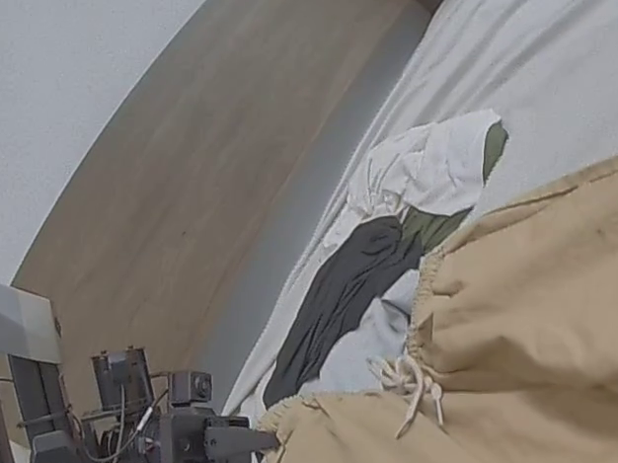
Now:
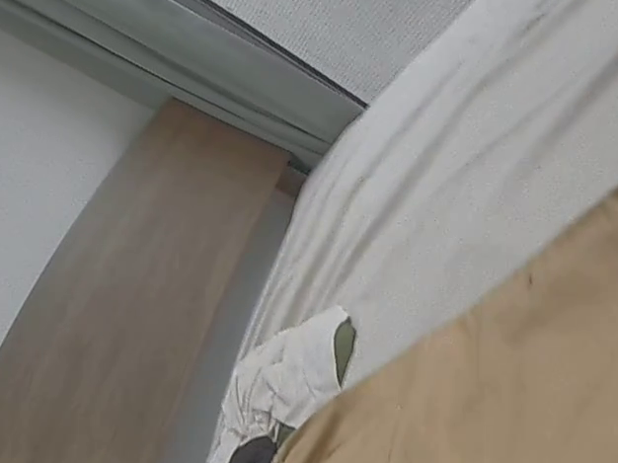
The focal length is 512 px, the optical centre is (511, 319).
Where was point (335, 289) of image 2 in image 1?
[484, 95]
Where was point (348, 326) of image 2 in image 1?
[500, 128]
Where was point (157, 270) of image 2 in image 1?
[288, 54]
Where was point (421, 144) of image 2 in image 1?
out of view
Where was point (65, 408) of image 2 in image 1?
[179, 170]
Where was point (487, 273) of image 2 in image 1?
out of view
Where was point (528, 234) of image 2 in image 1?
out of view
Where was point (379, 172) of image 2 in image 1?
out of view
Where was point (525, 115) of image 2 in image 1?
out of view
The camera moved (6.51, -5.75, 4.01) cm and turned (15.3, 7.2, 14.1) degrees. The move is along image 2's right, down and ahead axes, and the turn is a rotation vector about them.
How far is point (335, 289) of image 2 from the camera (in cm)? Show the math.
In image 1: (484, 95)
Lens distortion: too large to triangulate
Estimated depth: about 70.3 cm
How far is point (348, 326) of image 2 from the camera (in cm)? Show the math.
In image 1: (500, 128)
Lens distortion: too large to triangulate
Estimated depth: about 58.9 cm
